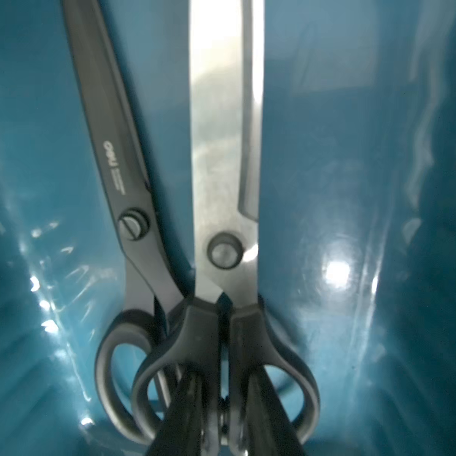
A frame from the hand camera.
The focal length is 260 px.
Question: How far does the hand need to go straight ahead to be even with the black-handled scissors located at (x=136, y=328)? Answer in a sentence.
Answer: The approach-axis offset between the TCP and the black-handled scissors located at (x=136, y=328) is 8 millimeters.

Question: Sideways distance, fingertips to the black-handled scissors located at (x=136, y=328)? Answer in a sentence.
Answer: With respect to the gripper tips, the lateral displacement of the black-handled scissors located at (x=136, y=328) is 33 millimeters left.

